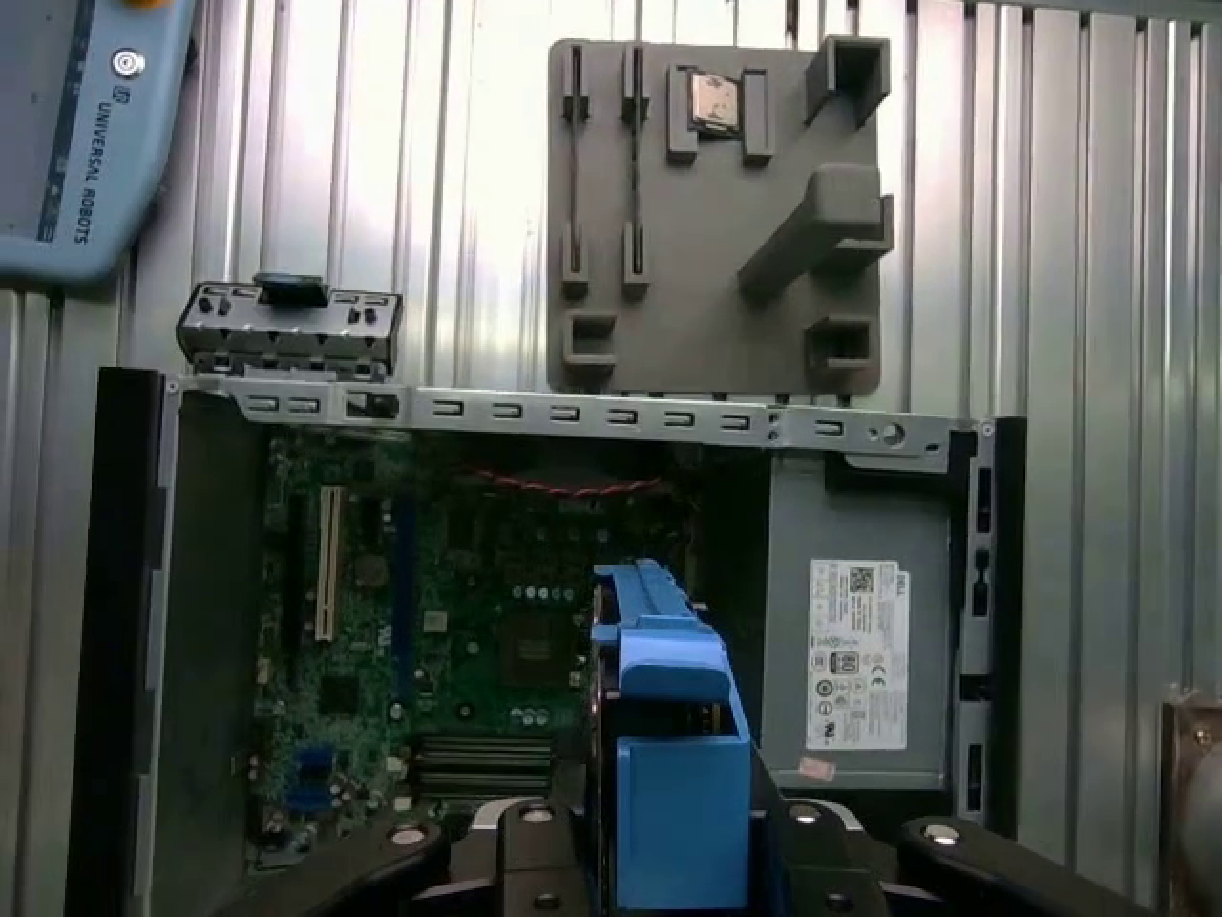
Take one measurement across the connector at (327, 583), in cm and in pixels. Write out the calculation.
Real size ≈ 8.5 cm
Edges: (324, 641), (333, 488)
Size in pixels = √((333 − 324)² + (641 − 488)²) = 153 px
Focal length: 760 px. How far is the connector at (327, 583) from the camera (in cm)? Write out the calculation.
Distance = focal length × real size / size in pixels = 760 × 8.5 / 153 = 42.2 cm
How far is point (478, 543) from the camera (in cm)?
43.8
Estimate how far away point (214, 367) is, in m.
0.326
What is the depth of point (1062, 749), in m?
0.480
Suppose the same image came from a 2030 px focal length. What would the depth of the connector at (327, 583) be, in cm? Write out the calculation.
Distance = focal length × real size / size in pixels = 2030 × 8.5 / 153 = 112.8 cm
